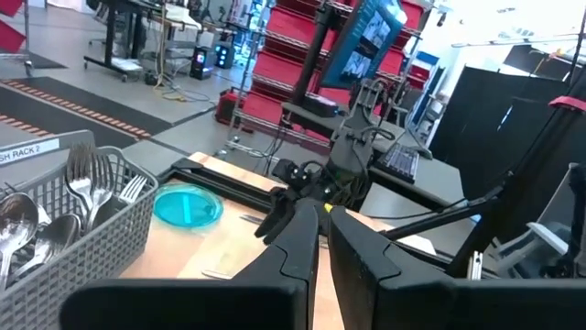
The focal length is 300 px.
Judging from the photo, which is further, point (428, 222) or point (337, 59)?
point (337, 59)

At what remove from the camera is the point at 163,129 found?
2.84m

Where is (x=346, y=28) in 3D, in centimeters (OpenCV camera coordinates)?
(17.9, -48.6, 103.5)

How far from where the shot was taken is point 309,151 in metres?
3.19

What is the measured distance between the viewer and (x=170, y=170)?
0.72m

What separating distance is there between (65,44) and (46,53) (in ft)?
2.06

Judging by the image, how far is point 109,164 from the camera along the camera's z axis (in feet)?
1.32

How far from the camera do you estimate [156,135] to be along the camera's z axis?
2671 millimetres

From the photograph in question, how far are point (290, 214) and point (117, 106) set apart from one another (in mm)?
3077

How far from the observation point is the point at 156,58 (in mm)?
4110

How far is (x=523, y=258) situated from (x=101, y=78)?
4.24 m

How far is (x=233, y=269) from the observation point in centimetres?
53.0

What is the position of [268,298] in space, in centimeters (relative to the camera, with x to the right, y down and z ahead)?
(-0.3, 1.5, 3.5)

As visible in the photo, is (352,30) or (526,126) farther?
(526,126)

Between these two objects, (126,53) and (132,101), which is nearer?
(132,101)

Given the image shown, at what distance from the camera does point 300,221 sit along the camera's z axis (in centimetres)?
9.2

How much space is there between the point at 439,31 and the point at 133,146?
449.4 centimetres

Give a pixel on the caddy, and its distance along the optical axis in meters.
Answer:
[74,211], 0.362 meters
